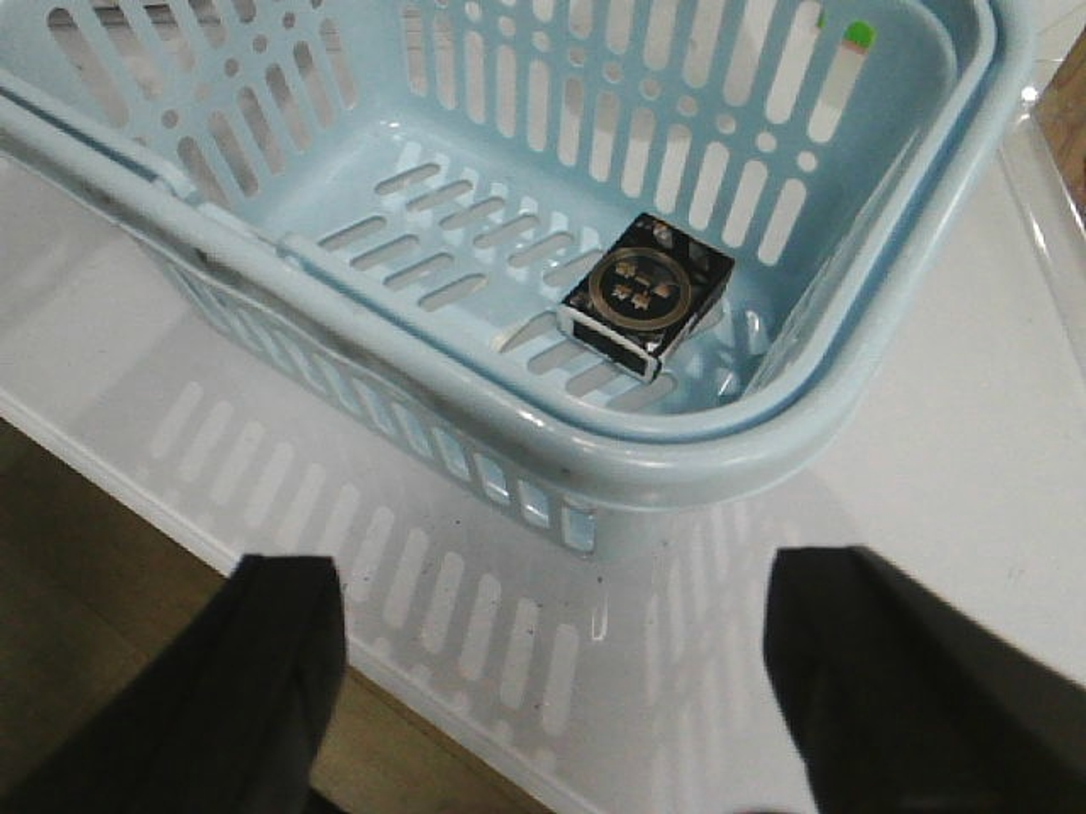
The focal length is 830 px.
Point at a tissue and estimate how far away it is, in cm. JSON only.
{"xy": [645, 292], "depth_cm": 39.2}
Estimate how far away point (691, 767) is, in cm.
32.1
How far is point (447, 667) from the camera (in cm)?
33.8
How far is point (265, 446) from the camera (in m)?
0.39
